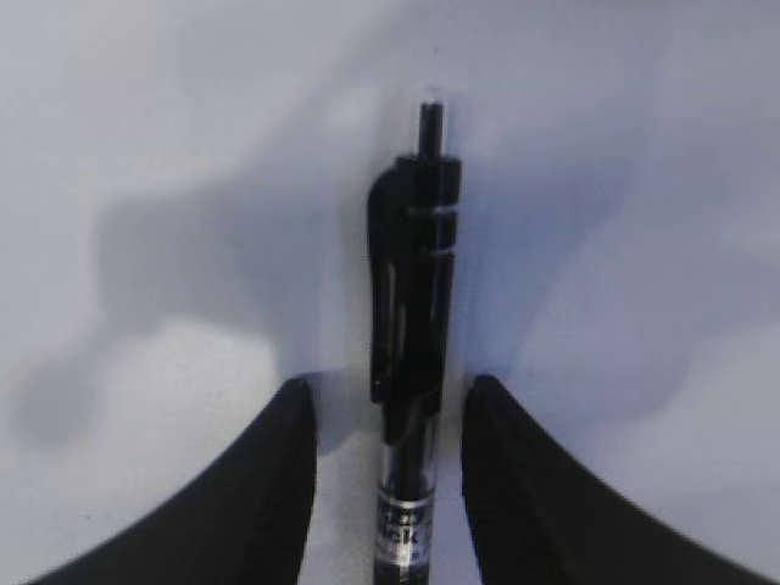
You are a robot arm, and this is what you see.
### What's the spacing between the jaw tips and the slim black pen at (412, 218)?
0.039 m.

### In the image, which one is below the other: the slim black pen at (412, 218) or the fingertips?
The fingertips.

